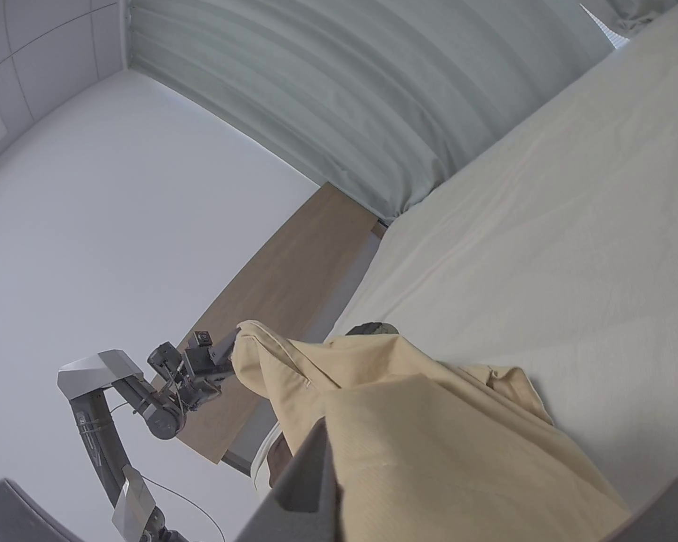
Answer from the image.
The range from the camera to point x=496, y=195 is 578 millimeters.
Seen from the camera, point x=506, y=318 lies at a depth of 314 millimeters.
The camera sees point x=540, y=313 at a depth of 264 millimeters.
The distance between the lens and point x=190, y=427 is 724 millimeters.
The photo places point x=359, y=126 at a depth of 1139 millimeters.
